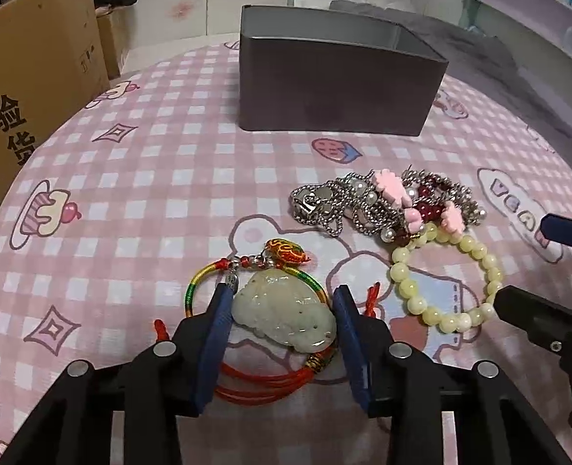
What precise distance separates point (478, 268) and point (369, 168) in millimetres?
91

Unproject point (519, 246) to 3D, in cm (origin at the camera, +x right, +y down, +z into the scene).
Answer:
(15.6, 1.1, 15.8)

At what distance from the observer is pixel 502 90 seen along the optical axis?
82.0 centimetres

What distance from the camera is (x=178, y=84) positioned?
0.226 meters

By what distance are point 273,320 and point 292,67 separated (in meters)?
0.138

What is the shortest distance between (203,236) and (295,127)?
10.1 cm

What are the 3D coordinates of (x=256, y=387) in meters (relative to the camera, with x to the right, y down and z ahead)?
(-0.011, 0.059, 0.104)

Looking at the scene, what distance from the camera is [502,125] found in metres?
0.259

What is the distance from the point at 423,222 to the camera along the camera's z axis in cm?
13.6

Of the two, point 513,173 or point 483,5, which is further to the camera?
point 483,5

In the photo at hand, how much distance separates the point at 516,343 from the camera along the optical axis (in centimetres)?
11.9

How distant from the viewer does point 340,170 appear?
0.179 metres

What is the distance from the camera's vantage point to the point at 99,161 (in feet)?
0.542

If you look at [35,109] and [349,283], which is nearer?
[349,283]

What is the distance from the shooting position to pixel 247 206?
0.156m

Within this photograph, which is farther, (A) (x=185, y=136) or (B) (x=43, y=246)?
(A) (x=185, y=136)

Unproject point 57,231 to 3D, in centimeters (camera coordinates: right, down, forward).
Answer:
(-12.5, 0.1, 13.2)

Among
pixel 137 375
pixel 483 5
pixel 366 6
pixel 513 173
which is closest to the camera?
pixel 137 375

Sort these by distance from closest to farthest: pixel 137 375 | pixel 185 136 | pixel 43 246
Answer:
pixel 137 375 < pixel 43 246 < pixel 185 136

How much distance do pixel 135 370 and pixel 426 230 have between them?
0.146 metres

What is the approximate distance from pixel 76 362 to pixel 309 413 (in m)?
0.082

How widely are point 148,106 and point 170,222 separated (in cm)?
12.1

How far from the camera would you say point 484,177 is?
0.194m
